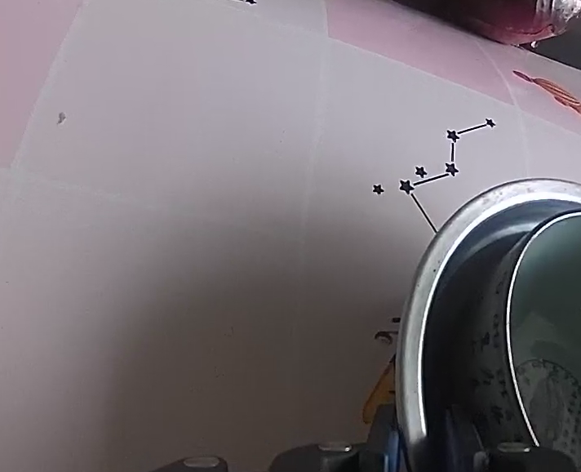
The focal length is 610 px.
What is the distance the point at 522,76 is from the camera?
320 millimetres

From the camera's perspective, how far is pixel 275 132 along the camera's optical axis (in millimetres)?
227

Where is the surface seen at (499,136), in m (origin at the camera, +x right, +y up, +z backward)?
(0.095, 0.047, -0.265)

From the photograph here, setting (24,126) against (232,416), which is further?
(24,126)

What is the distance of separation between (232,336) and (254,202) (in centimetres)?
4.9

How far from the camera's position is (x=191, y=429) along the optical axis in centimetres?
16.8

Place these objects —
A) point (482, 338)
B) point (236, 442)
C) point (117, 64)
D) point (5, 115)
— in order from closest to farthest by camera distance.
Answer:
point (482, 338) → point (236, 442) → point (5, 115) → point (117, 64)

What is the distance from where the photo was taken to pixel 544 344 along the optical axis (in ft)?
0.60

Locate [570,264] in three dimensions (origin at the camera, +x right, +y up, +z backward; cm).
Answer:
(8.9, -0.8, -18.0)

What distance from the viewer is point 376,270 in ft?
0.70

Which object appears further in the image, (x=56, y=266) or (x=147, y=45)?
(x=147, y=45)

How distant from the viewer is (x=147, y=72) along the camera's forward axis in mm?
221

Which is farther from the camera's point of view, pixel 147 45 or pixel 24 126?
pixel 147 45

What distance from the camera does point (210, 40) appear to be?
0.783 feet

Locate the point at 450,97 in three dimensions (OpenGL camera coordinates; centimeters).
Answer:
(7.2, 6.4, -26.8)

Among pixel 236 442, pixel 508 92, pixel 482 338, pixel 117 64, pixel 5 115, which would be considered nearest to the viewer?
pixel 482 338

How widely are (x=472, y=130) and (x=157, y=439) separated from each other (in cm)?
18.6

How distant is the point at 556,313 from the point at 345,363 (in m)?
0.07

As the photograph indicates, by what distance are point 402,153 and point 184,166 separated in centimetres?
8.9

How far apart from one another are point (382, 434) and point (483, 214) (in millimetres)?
77

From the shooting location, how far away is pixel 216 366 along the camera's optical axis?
0.588ft

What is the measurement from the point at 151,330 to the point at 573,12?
1.085 ft

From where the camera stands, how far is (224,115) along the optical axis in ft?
0.73
